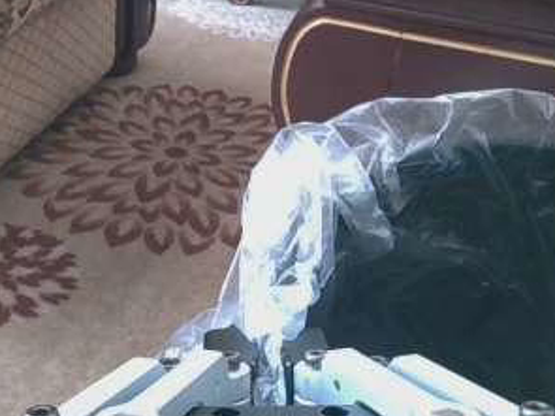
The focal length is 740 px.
pixel (108, 98) camera depth ... 143.2 cm
camera proximity pixel (256, 91) vs pixel (25, 202) ... Pixel (25, 202)
camera depth of pixel (10, 121) ... 106.8 cm
pixel (19, 268) camera range ... 97.4 cm
distance camera to pixel (40, 21) ... 107.2 cm
